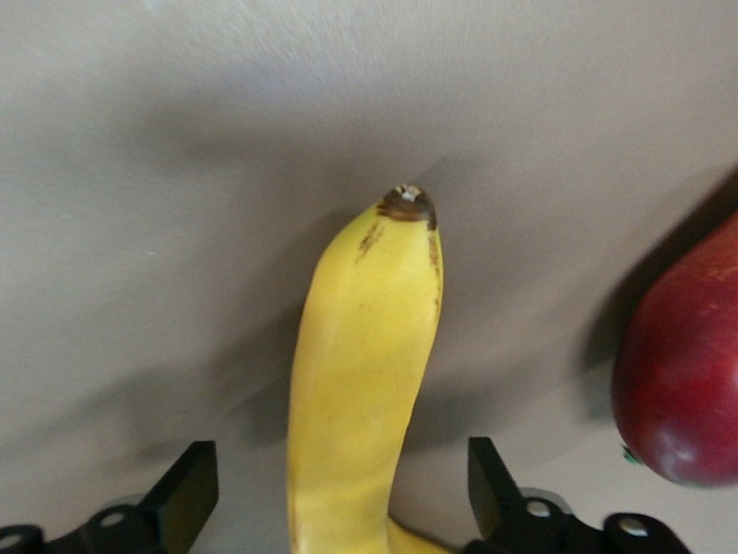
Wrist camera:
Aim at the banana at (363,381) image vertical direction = up
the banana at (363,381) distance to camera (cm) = 11.8
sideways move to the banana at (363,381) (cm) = 0.8 to the right
